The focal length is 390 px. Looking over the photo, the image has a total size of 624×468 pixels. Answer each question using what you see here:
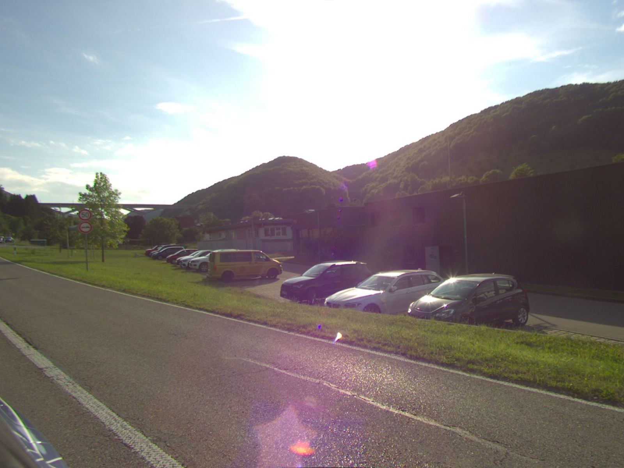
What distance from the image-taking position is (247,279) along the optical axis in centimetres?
2712

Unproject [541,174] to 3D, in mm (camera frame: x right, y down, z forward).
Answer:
(11902, -2997, 19555)

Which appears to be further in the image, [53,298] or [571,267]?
[571,267]

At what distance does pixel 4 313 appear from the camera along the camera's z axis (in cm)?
838

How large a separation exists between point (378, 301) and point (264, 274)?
14652 millimetres

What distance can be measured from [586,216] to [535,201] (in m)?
2.61

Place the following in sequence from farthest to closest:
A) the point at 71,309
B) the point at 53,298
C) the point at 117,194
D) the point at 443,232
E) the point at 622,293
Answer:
the point at 117,194
the point at 443,232
the point at 622,293
the point at 53,298
the point at 71,309

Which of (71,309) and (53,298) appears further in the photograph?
(53,298)

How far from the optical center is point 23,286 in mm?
13490

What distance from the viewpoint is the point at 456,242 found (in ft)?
81.0

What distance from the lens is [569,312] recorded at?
42.6 ft

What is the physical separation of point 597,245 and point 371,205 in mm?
17293

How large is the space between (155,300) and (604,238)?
18.9m

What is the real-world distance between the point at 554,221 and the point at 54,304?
2085 cm

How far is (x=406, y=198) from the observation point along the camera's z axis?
28551mm

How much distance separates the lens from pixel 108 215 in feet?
117

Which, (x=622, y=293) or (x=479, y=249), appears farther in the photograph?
(x=479, y=249)

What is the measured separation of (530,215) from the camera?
2029 cm

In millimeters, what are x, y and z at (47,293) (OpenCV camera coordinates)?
(-7560, 1671, 11578)

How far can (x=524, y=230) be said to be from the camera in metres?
20.6

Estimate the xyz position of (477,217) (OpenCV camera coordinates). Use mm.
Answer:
(10081, -948, 23187)

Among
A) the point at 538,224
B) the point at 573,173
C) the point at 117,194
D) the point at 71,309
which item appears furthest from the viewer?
the point at 117,194

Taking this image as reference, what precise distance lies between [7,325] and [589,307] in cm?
1676
